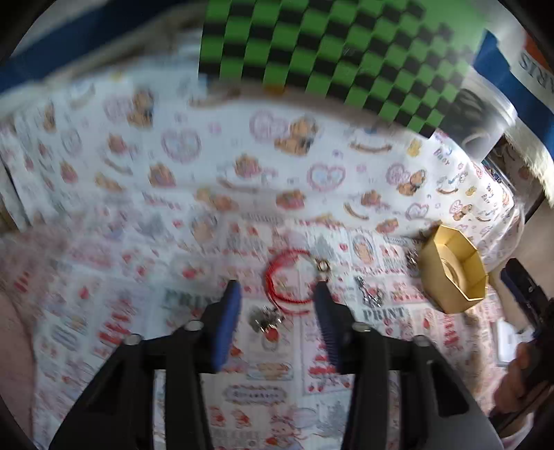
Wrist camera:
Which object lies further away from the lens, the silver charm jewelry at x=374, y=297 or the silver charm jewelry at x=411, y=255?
the silver charm jewelry at x=411, y=255

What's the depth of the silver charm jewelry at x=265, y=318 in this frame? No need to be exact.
about 6 inches

